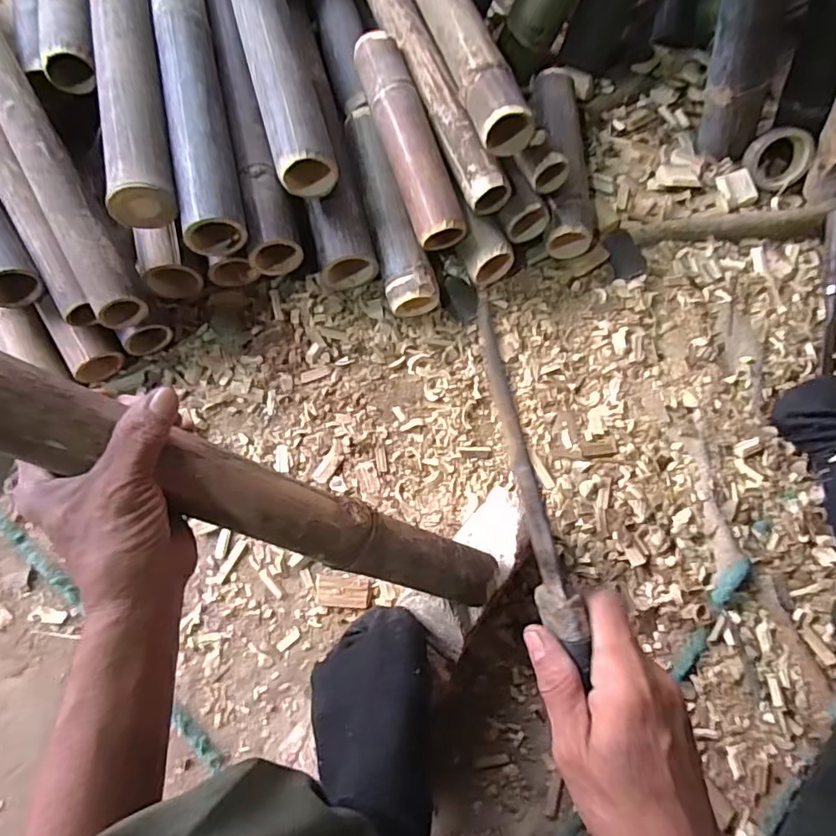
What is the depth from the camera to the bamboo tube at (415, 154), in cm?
63.1
